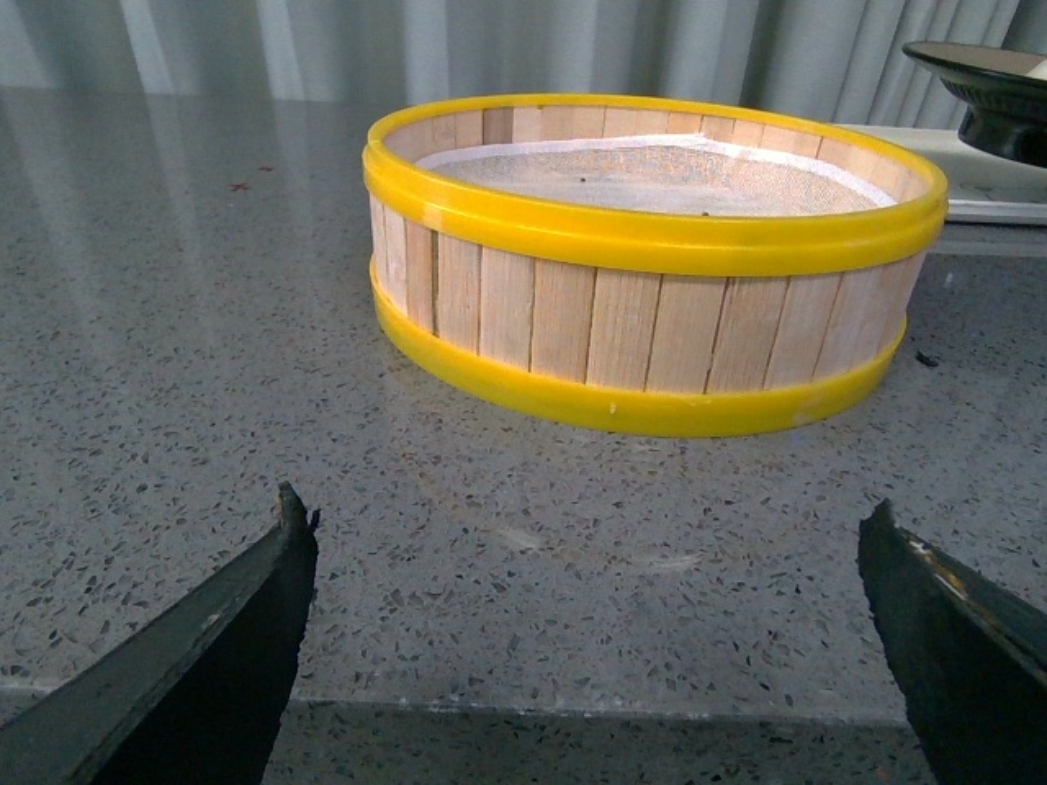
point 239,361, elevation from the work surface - 0 inches
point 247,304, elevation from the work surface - 0 inches
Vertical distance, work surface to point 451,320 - 1 inch
